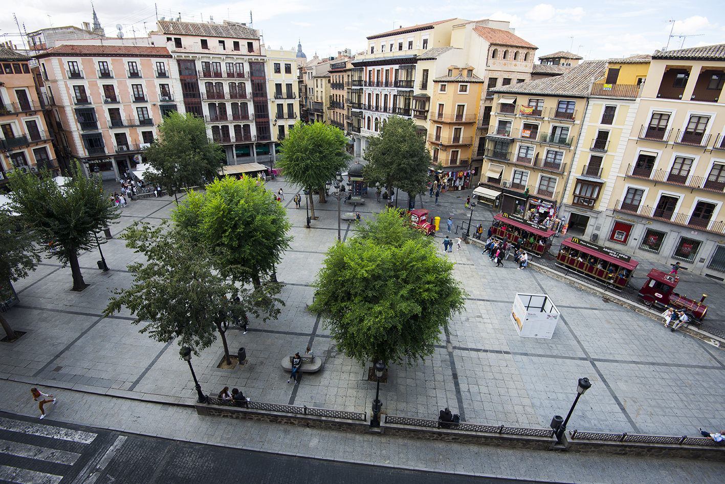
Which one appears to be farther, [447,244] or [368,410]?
[447,244]

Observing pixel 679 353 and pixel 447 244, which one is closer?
pixel 679 353

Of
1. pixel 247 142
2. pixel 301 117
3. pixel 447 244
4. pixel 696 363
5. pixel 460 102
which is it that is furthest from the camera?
pixel 301 117

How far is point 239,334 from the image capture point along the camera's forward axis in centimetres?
1747

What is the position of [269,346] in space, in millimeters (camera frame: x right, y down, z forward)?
(-4654, 5229, 16578)

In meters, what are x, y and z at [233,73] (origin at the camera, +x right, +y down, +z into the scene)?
(-17.06, -22.22, 43.72)

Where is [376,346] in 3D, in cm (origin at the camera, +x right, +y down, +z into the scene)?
(53, 386, 1231)

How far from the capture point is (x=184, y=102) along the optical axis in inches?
1663

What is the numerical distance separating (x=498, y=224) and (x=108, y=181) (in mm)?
46281

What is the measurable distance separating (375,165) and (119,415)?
89.2 feet

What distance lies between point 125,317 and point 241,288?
7712 mm

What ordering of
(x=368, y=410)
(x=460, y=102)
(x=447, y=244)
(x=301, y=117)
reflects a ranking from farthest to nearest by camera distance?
(x=301, y=117) → (x=460, y=102) → (x=447, y=244) → (x=368, y=410)

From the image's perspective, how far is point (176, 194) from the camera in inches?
1535

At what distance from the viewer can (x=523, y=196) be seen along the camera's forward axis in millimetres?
34344

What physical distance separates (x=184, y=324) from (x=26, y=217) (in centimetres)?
1316

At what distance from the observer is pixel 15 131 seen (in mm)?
31938

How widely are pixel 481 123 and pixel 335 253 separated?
3542cm

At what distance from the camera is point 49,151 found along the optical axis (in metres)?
35.2

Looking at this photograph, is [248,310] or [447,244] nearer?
[248,310]

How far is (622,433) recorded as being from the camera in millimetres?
12469

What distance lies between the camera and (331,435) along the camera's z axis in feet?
42.0

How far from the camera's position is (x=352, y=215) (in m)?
32.1

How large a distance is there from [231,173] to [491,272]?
31786mm
